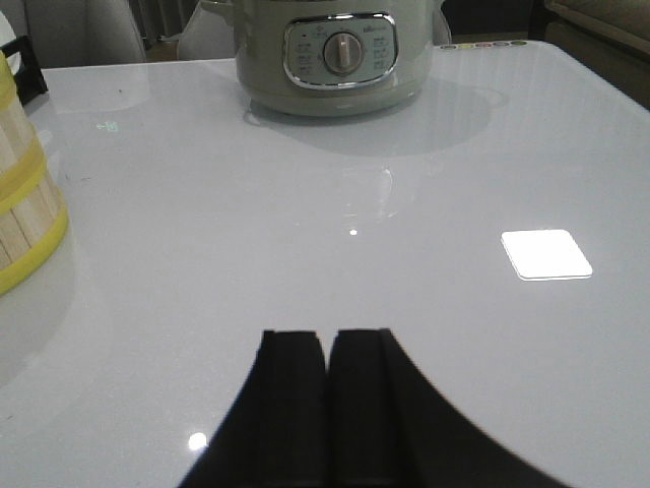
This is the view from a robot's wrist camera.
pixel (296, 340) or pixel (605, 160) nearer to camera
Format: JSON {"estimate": "pixel (296, 340)"}
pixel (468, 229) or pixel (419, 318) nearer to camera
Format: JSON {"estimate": "pixel (419, 318)"}
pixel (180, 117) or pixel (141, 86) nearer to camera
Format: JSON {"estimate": "pixel (180, 117)"}
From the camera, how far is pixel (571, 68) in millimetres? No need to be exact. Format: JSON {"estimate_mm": 703}
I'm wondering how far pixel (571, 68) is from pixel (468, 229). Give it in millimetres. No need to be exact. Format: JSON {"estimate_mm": 446}
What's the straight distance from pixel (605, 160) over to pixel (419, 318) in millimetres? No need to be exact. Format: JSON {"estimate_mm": 296}
